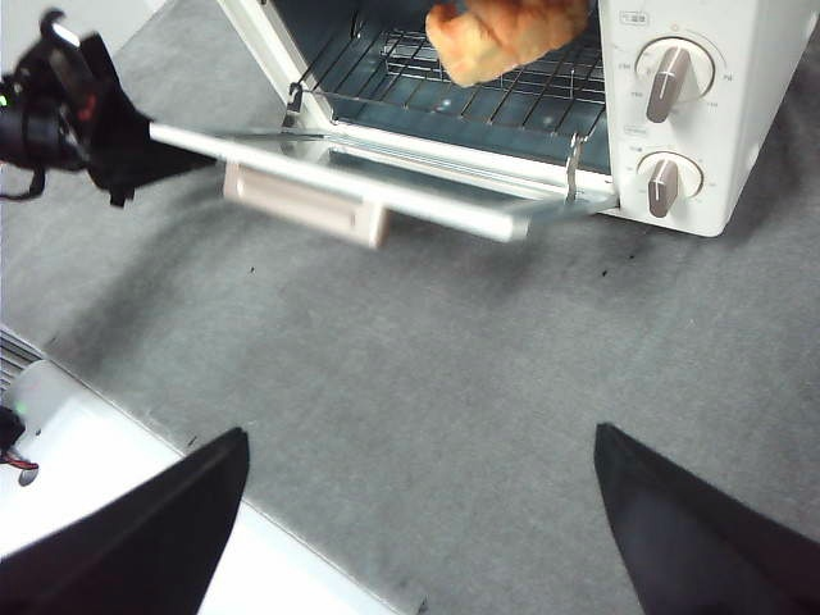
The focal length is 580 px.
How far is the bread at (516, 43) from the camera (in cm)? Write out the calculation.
True size ≈ 7.5 cm
Edges: (432, 43), (566, 43)
Size in pixels = 566 − 432 = 134 px
Depth = focal length × true size / size in pixels = 580 × 7.5 / 134 = 32.5 cm
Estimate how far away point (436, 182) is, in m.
0.499
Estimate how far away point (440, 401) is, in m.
0.397
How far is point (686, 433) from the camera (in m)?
0.338
